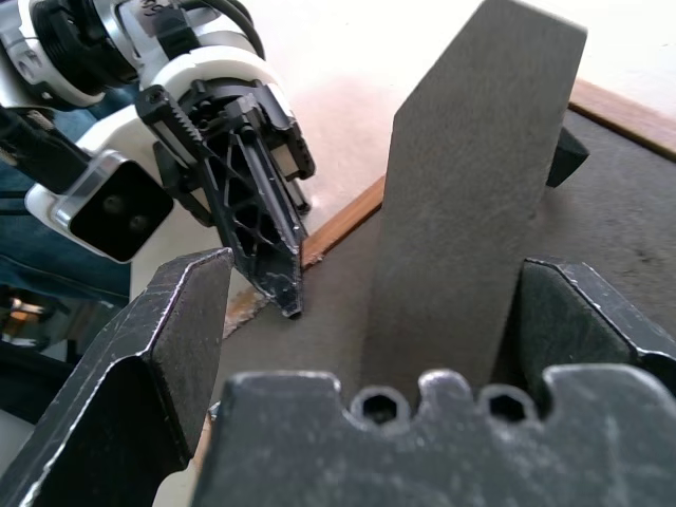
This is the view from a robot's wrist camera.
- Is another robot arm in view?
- Yes, at the upper left.
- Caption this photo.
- Wrist view of a gripper near a grey panel
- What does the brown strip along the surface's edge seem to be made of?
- Wood, by the look of it.
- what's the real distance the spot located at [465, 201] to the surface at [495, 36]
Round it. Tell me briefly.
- ~4 cm
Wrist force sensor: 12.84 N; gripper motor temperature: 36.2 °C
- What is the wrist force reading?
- The wrist force sensor reads 12.84 N.
